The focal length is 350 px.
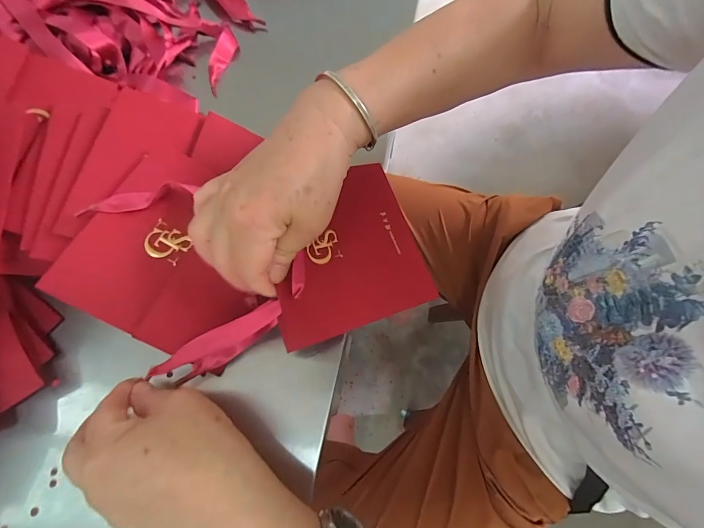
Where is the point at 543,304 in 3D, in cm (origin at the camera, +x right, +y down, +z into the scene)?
(16.7, 3.5, 30.3)

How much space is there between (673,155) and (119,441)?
0.355 metres

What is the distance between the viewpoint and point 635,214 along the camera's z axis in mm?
221

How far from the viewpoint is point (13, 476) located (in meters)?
0.259

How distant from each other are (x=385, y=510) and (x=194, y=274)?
32.7 centimetres

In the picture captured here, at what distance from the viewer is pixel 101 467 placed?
18.7cm

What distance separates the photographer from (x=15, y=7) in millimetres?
344

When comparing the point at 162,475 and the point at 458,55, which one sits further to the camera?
the point at 458,55

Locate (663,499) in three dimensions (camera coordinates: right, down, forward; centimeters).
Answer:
(17.3, 13.1, 19.3)

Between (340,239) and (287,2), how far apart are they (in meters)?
0.395

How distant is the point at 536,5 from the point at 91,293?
37.3cm

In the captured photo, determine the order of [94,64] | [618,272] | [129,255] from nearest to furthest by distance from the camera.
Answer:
[618,272], [129,255], [94,64]

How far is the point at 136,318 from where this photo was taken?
0.257 metres

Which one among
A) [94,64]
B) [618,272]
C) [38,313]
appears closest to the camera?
[618,272]

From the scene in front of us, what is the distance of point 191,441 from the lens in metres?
0.197

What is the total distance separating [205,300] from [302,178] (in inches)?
5.44

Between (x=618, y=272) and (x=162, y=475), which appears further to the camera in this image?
(x=618, y=272)

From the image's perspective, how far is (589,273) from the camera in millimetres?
256

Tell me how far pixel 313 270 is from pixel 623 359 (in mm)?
220

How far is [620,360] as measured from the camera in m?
0.226

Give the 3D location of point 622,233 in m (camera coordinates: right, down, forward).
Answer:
(0.177, -0.020, 0.228)

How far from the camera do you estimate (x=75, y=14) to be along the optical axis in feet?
1.199

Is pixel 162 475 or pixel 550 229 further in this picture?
pixel 550 229
